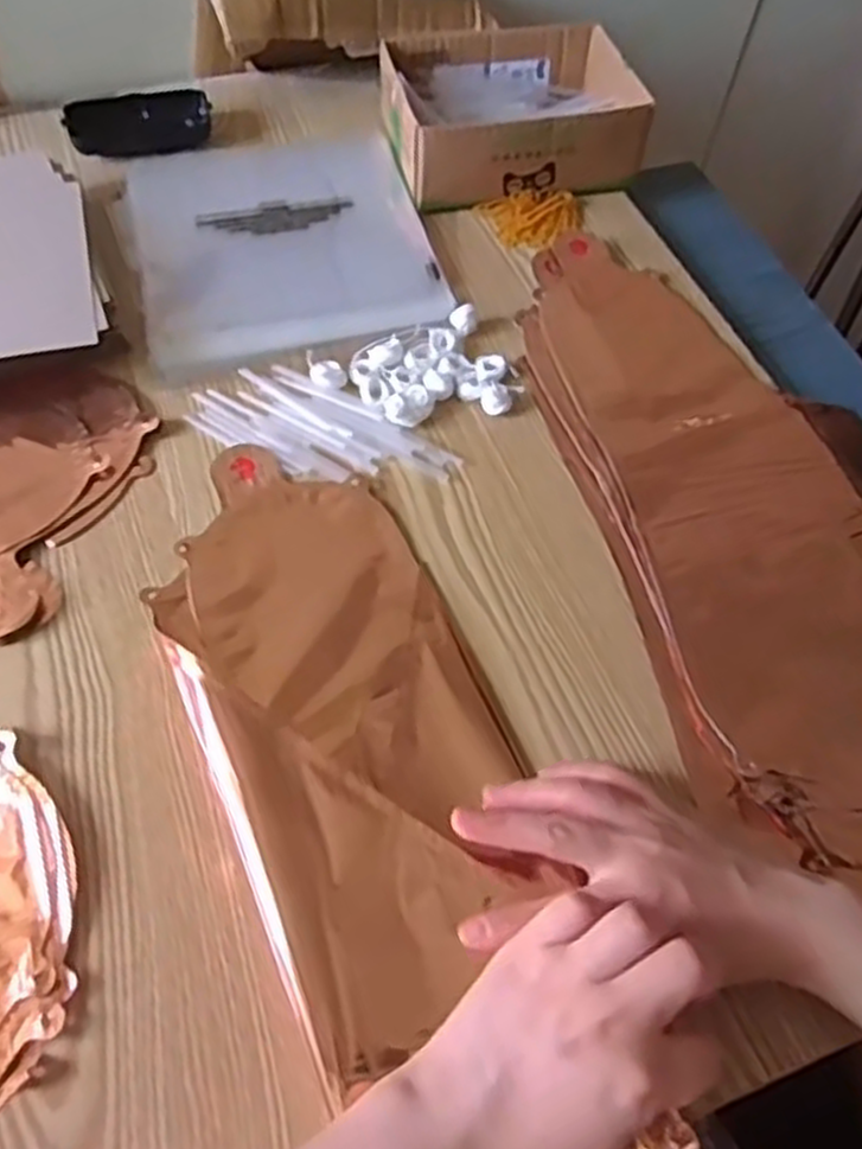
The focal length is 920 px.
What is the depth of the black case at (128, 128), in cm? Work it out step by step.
Endpoints: (66, 132), (212, 116)
Real span ≈ 11.4 cm
Apparent span = sqrt((212 - 66)^2 + (132 - 116)^2) = 147 px
Depth = focal length * real span / apparent span = 920 * 11.4 / 147 = 71.3 cm
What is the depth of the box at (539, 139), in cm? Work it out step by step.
Endpoints: (385, 129), (653, 97)
Real span ≈ 20.9 cm
Apparent span = sqrt((653 - 385)^2 + (129 - 97)^2) = 270 px
Depth = focal length * real span / apparent span = 920 * 20.9 / 270 = 71.2 cm
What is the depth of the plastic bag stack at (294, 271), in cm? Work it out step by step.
Endpoints: (141, 288), (425, 225)
Real span ≈ 20.9 cm
Apparent span = sqrt((425 - 141)^2 + (288 - 225)^2) = 291 px
Depth = focal length * real span / apparent span = 920 * 20.9 / 291 = 66.1 cm
